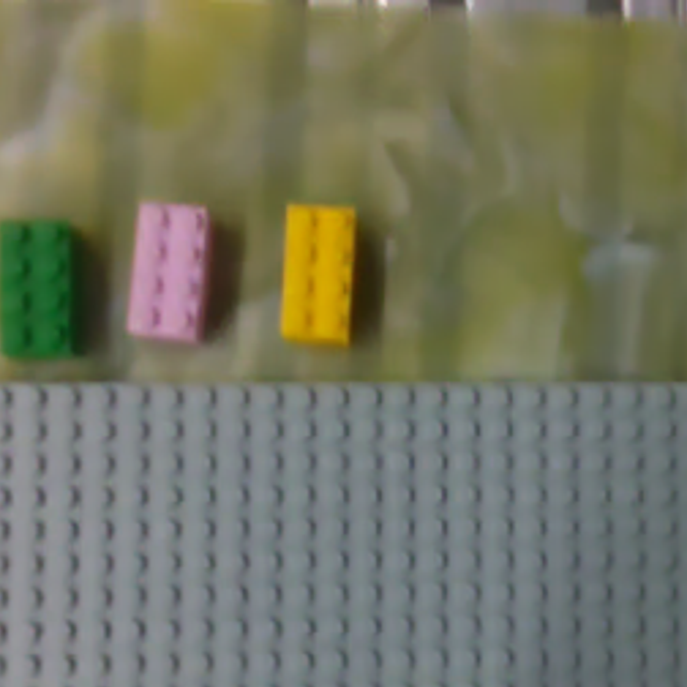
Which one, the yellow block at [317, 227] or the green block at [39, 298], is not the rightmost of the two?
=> The green block
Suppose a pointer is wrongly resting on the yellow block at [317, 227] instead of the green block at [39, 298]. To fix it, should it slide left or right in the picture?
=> Left
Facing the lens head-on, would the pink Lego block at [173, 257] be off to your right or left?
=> Right
